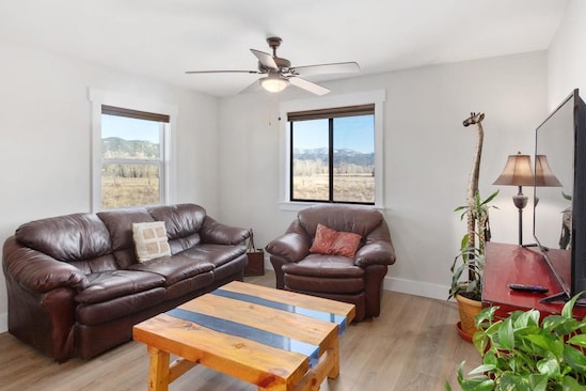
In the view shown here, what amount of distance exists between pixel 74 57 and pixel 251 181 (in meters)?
2.45

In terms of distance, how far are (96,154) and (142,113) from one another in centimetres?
76

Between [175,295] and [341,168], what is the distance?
2.45m

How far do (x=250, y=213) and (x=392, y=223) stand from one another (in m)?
2.01

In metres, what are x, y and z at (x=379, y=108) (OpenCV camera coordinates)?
(0.98, -0.99, 3.90)

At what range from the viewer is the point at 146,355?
2516 millimetres

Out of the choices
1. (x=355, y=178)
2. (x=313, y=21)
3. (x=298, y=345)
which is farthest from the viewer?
(x=355, y=178)

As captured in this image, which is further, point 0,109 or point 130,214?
point 130,214

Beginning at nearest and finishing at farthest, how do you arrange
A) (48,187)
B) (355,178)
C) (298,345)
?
(298,345), (48,187), (355,178)

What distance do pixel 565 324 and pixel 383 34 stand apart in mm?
2599

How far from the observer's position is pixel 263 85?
2.74 metres

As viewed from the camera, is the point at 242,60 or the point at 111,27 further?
the point at 242,60

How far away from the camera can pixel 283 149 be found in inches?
181

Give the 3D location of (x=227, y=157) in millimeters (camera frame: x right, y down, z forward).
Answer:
(-961, -557, 5040)

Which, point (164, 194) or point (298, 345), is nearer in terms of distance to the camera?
point (298, 345)

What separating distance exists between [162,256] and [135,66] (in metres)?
2.02

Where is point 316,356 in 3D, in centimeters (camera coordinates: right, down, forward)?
(12, 79, 167)

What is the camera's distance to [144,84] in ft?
13.1

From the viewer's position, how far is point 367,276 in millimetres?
3071

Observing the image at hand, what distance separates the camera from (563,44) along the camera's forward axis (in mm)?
2562

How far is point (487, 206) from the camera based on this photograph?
10.1 feet

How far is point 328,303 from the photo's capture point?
2270 millimetres

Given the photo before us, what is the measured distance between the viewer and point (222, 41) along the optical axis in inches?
117
